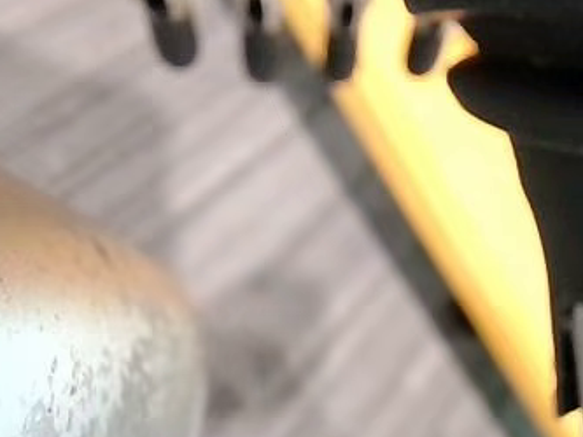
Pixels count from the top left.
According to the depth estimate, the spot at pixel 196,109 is 60.2 centimetres from the camera.
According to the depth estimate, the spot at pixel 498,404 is 82.0 centimetres from the camera.
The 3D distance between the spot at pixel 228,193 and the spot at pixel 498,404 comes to 52.8 centimetres.
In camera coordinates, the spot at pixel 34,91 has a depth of 51.4 centimetres.
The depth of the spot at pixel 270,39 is 14.7 centimetres.
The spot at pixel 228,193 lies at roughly 61.7 centimetres from the camera.
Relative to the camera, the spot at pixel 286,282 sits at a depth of 64.7 centimetres.
